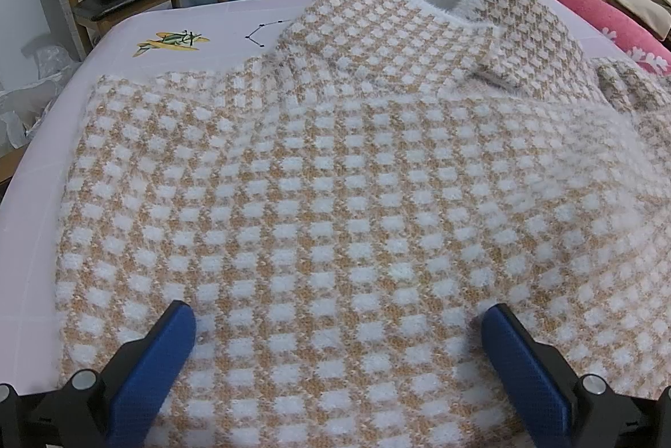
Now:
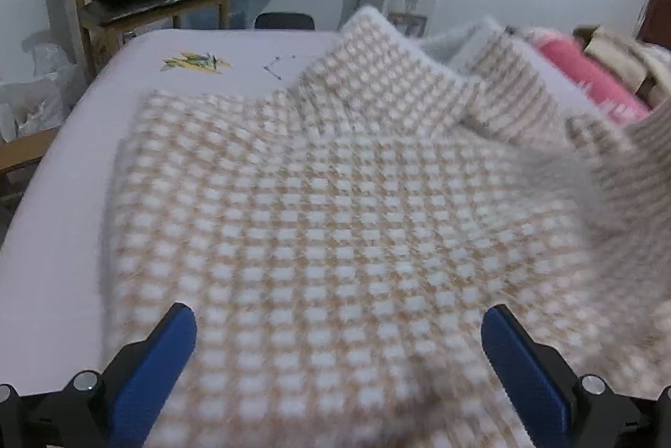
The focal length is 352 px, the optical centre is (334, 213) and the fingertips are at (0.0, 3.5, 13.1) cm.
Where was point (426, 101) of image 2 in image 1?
[429, 53]
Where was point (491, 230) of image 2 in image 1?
[515, 214]
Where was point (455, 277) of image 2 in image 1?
[470, 284]
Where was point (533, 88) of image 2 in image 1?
[555, 33]
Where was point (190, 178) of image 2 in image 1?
[140, 174]
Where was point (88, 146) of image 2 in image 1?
[54, 148]
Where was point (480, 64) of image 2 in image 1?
[491, 8]
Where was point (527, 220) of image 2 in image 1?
[561, 196]
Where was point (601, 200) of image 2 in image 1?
[646, 162]
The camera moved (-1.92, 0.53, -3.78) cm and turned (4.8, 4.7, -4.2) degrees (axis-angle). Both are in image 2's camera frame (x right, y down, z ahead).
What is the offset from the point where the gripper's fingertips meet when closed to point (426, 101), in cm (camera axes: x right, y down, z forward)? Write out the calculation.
Match in image 1: (429, 53)
Lens distortion: too large to triangulate
Depth: about 24.1 cm
Right of the camera: about 6.7 cm
Down from the camera: about -8.2 cm
Offset = (right, down, depth) - fingertips = (6.7, -8.2, 24.1) - (0.0, 3.5, 13.1) = (6.7, -11.7, 11.0) cm
Between the fingers? no
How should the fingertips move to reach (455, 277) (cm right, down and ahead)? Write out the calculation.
Match in image 1: (470, 284)
Lens distortion: small
Corrected for the turn = (470, 284) rotated by (-4.8, -4.7, 4.2) degrees = (434, 322)
Disparity in y = 322 - 277 = 45 px
Pixels from centre = 322 - 213 = 109 px
Depth = (focal length * move down - pixels from centre * move ahead) / disparity = (352 * 0.53 - 109 * (-3.78)) / 45 = (186.56 - (-412.02)) / 45 = 598.58 / 45 = 13.3 cm
Right of the camera: about 4.8 cm
Down from the camera: about 2.5 cm
Offset = (right, down, depth) - fingertips = (4.8, 2.5, 13.3) - (0.0, 3.5, 13.1) = (4.8, -1.0, 0.2) cm
Between the fingers? maybe
